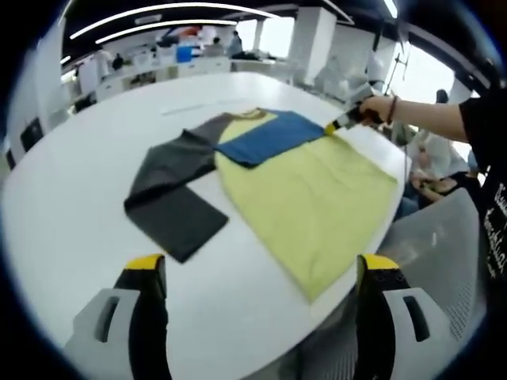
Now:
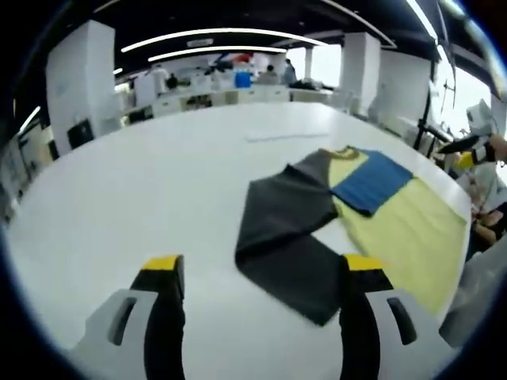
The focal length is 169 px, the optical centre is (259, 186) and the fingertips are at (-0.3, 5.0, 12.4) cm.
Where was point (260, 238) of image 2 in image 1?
[140, 189]
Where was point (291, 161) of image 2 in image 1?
[189, 126]
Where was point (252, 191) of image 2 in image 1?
[149, 155]
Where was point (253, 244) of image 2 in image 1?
[134, 194]
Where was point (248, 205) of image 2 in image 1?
[143, 165]
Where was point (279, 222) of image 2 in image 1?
[160, 176]
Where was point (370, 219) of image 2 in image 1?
[251, 171]
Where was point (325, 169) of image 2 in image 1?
[220, 129]
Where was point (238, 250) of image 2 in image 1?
[125, 200]
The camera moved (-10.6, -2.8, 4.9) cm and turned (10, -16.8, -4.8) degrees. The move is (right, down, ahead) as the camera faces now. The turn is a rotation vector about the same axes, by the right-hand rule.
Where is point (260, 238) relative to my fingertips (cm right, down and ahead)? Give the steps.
Match in image 1: (140, 189)
Lens distortion: too large to triangulate
Depth by eye ~ 19.0 cm
Right of the camera ~ 0.1 cm
Down from the camera ~ 6.1 cm
From the fingertips = (right, down, depth) - fingertips = (0.1, 6.1, 19.0) - (-0.3, 5.0, 12.4) = (0.4, 1.1, 6.6) cm
Between the fingers? no
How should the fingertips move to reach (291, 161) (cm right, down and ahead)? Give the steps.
Match in image 1: (189, 126)
Lens distortion: too large to triangulate
Depth by eye ~ 36.0 cm
Right of the camera ~ 6.8 cm
Down from the camera ~ -5.5 cm
From the fingertips = (right, down, depth) - fingertips = (6.8, -5.5, 36.0) - (-0.3, 5.0, 12.4) = (7.1, -10.5, 23.6) cm
Between the fingers? no
